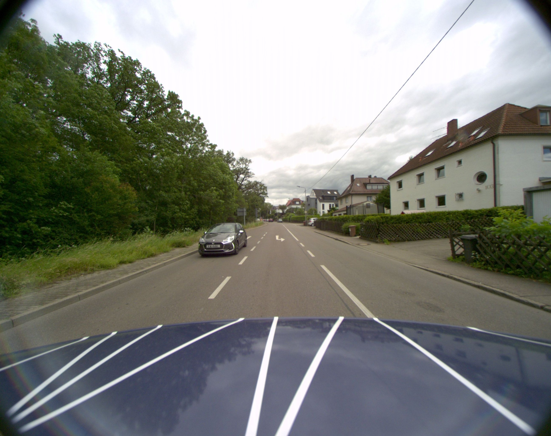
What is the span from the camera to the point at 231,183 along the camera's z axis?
28674 millimetres

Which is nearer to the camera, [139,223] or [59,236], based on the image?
[59,236]

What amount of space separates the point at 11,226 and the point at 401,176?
32506 mm

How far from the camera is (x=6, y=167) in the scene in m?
6.97

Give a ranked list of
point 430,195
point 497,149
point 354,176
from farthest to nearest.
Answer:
point 354,176 → point 430,195 → point 497,149

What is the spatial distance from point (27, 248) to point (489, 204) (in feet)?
92.7

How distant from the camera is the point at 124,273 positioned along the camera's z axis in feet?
20.1

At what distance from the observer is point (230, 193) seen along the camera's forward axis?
27.5 meters

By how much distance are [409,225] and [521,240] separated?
268 inches

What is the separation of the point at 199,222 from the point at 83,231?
44.5ft

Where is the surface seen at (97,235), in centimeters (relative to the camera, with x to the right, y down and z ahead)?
(-1021, 90, 1105)

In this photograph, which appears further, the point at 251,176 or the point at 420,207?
the point at 251,176

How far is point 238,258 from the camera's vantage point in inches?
337

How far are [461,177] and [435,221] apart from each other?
9.33m

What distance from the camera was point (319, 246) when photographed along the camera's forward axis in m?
11.8

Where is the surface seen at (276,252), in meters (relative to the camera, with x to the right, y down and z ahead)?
(0.02, 1.63, 9.85)

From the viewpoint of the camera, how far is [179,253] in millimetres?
9757

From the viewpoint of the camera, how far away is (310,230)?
26.3m

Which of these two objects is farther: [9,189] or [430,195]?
[430,195]

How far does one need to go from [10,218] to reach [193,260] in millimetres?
7672

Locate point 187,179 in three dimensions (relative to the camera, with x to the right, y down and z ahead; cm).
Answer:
(-986, -448, 2147)

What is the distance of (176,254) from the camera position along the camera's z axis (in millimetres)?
9473

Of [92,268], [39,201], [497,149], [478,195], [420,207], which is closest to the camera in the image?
[92,268]
